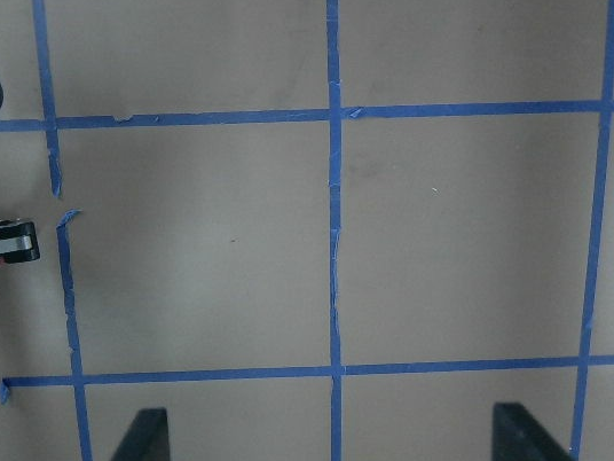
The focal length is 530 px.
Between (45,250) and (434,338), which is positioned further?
(434,338)

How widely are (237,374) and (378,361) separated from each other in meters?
0.14

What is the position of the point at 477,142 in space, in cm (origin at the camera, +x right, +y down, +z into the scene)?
(14.8, -7.7, 47.1)

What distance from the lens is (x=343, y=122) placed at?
460 mm

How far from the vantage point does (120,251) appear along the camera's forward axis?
47.4cm

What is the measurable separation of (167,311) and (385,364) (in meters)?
0.21

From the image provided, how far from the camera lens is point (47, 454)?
1.692 ft

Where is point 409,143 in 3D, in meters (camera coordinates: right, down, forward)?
(0.089, -0.076, 0.468)

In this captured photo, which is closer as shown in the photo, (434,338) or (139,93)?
(139,93)

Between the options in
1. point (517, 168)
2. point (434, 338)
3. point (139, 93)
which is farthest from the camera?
point (434, 338)

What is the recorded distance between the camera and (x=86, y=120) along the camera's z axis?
17.61 inches

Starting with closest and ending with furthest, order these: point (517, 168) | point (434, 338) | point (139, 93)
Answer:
point (139, 93), point (517, 168), point (434, 338)

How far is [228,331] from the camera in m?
0.50

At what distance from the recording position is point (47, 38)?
431mm

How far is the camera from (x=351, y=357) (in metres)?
0.51

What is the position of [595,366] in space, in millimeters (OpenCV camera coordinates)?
(279, 132, 526)

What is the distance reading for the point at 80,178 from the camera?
1.501 feet

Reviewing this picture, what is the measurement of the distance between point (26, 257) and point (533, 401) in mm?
475

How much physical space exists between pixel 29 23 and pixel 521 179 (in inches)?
17.35

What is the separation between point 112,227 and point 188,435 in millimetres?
216

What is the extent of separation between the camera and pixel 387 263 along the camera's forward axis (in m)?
0.49

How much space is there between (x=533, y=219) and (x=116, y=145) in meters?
0.38

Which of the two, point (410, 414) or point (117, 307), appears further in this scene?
point (410, 414)
